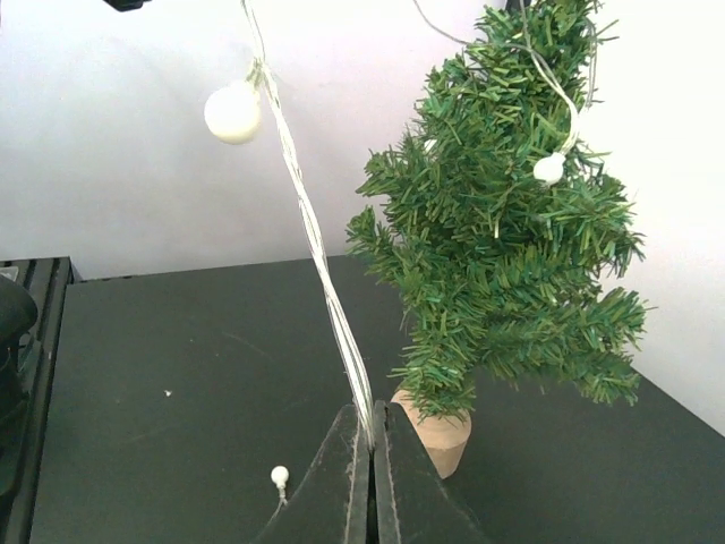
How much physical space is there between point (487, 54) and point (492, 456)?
38.0 centimetres

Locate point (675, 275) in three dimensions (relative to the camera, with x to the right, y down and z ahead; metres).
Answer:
(0.430, 0.003, 0.593)

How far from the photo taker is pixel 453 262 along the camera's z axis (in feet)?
0.975

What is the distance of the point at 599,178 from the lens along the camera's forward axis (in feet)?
0.867

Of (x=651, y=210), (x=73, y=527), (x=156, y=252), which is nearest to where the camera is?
(x=73, y=527)

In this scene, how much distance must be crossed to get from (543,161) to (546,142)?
18 millimetres

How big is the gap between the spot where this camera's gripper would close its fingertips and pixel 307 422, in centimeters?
39.4

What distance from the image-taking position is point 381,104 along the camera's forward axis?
76.9cm

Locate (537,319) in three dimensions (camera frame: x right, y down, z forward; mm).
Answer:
(113, 29, 279)

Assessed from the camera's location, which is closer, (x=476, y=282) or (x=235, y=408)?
(x=476, y=282)

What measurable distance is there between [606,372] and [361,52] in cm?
60.7

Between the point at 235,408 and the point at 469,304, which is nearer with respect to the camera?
the point at 469,304

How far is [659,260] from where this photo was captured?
60.9 centimetres

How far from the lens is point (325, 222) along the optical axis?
2.760ft

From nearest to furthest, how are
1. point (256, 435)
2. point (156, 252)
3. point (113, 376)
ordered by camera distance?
point (256, 435) → point (113, 376) → point (156, 252)

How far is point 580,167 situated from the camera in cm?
26.4

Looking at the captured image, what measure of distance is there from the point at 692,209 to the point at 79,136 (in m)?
0.821

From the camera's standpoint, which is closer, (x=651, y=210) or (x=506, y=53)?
(x=506, y=53)

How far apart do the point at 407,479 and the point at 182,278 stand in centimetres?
66.5

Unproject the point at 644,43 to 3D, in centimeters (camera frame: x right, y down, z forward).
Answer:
(38.9, -31.2, 59.6)

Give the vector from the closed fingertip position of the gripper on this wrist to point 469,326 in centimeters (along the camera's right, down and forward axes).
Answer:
(6.8, 0.1, 18.7)

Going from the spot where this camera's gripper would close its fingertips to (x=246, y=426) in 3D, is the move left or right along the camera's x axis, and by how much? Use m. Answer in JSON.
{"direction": "left", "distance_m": 0.117}

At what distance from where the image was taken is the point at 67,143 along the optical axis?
60.0 cm

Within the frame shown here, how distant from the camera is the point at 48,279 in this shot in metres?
0.617

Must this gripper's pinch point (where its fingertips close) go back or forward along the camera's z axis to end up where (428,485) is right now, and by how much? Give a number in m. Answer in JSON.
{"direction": "back", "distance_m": 0.035}

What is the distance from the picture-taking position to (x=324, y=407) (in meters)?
0.485

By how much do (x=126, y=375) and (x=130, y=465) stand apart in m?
0.120
